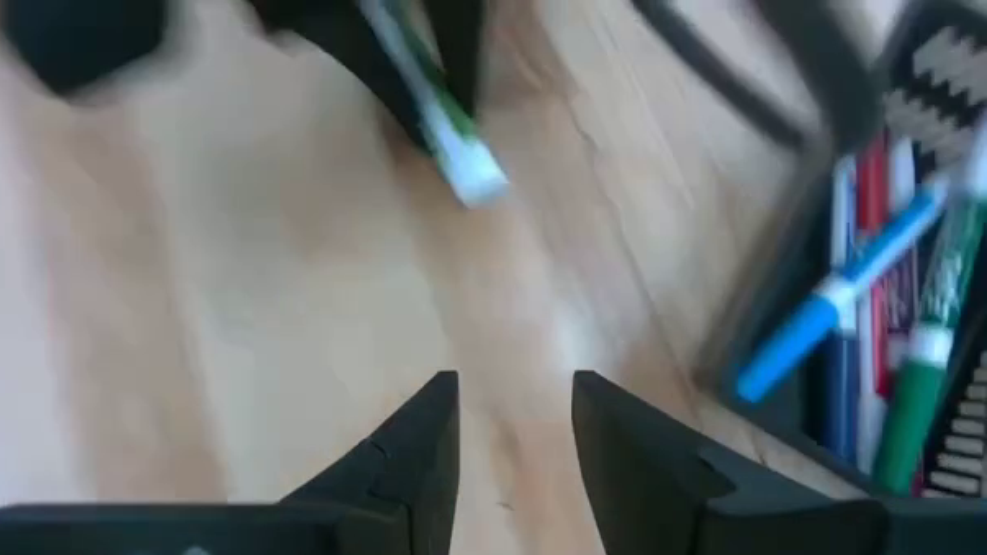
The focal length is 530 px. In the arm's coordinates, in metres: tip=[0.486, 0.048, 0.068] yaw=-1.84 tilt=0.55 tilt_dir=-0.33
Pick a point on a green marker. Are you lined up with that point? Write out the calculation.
Green marker: pixel (923, 370)
Going straight down, the gripper lands at: (488, 395)
Error right in the picture ≈ 0.145 m
Error up in the picture ≈ 0.008 m
Picture right, in the arm's axes = (cos(yaw), sin(yaw)) = (cos(-1.84), sin(-1.84)) = (-0.266, -0.964)
Picture up, in the arm's axes = (-sin(yaw), cos(yaw)) = (0.964, -0.266)
Move = error right · picture right + error up · picture up = 0.145 · (-0.266, -0.964) + 0.008 · (0.964, -0.266) = (-0.031, -0.142) m
Goal = tip + move = (0.486, 0.048) + (-0.031, -0.142) = (0.455, -0.094) m
Length of the move = √((-0.031)² + (-0.142)²) = 0.145 m
Lined up (within 0.02 m)? 0.145 ≥ 0.02, so no
